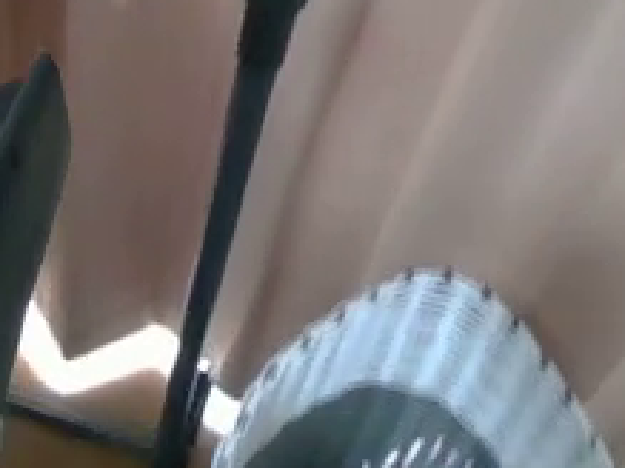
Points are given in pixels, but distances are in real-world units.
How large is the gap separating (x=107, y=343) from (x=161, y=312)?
88 mm

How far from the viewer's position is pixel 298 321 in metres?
1.12

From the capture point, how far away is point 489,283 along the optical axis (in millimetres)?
985

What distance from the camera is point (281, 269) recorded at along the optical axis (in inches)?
41.01

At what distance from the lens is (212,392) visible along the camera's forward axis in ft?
4.01

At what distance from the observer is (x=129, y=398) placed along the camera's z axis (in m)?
1.20

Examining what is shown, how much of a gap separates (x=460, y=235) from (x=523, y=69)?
22.8 cm

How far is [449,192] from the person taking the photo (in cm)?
88.6

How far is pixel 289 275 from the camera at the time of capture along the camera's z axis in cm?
105.0

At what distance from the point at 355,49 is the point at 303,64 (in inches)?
1.93

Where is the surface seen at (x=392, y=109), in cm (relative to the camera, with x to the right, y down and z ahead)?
(7.1, -10.8, 80.9)

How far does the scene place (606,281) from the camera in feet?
3.12

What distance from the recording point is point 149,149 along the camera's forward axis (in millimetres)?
948

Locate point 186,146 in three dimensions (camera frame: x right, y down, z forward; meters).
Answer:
(-0.123, -0.087, 0.932)

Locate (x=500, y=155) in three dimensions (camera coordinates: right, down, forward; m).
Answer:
(0.171, -0.071, 0.833)
